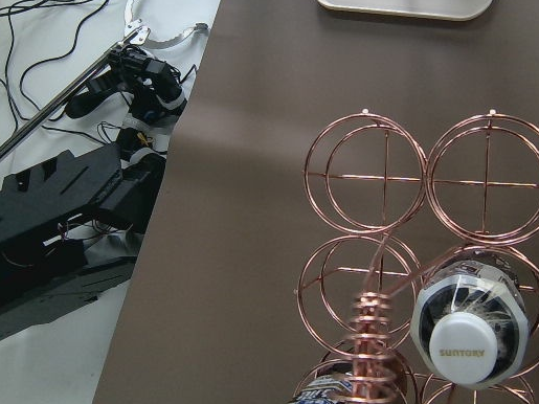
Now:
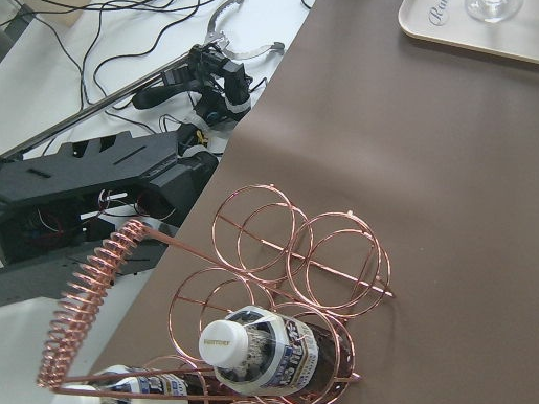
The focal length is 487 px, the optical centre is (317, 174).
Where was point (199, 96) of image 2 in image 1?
[131, 96]
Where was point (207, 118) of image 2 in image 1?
[145, 118]
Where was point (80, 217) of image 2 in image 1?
[44, 244]
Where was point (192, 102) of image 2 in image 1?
[126, 101]
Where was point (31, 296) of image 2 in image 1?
[23, 328]
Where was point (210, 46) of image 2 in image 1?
[129, 47]
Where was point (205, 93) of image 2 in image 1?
[136, 93]
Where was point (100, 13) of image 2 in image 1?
[9, 17]
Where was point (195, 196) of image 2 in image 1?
[149, 206]
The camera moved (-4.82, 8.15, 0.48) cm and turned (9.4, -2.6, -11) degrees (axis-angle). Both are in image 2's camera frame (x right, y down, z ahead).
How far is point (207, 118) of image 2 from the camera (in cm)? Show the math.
Same point in image 1: (145, 118)
Lens distortion: small
Corrected for the turn = (145, 118) rotated by (-9.4, 2.6, 11) degrees = (177, 169)
Parallax in y = 169 - 118 = 51 px
Pixels from centre = 169 - 174 = -5 px
Depth = (focal length * move down - pixels from centre * move ahead) / parallax = (487 * 8.15 - (-5) * 0.48) / 51 = (3969.05 - (-2.4)) / 51 = 3971.45 / 51 = 77.9 cm
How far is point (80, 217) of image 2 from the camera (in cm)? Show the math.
Same point in image 1: (44, 244)
Lens distortion: small
Corrected for the turn = (44, 244) rotated by (-9.4, 2.6, 11) degrees = (49, 272)
Parallax in y = 272 - 217 = 55 px
Pixels from centre = 272 - 174 = 98 px
Depth = (focal length * move down - pixels from centre * move ahead) / parallax = (487 * 8.15 - 98 * 0.48) / 55 = (3969.05 - 47.04) / 55 = 3922.01 / 55 = 71.3 cm
